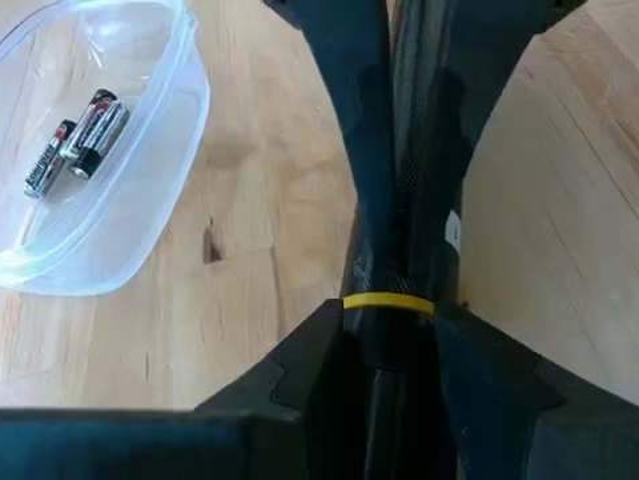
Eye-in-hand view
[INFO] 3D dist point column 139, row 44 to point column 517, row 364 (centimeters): 22.3
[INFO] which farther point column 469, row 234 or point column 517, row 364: point column 469, row 234
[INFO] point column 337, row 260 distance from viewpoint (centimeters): 15.1
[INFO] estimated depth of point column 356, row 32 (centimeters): 8.8
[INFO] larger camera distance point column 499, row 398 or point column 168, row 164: point column 168, row 164
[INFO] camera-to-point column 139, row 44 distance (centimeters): 21.6
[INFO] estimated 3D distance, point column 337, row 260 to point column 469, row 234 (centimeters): 4.7
